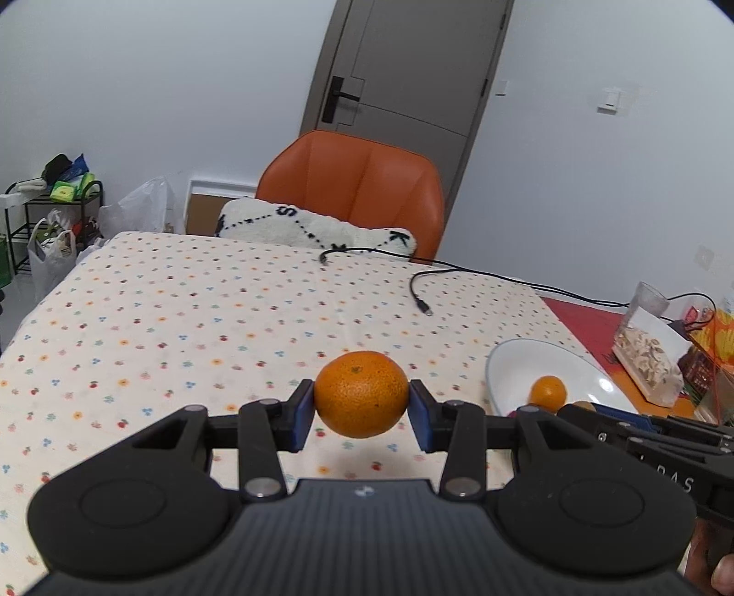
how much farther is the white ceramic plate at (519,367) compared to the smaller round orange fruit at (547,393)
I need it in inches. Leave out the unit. 1.8
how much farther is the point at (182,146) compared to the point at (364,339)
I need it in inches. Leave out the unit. 39.2
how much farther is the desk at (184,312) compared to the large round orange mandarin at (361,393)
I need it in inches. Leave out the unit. 6.6
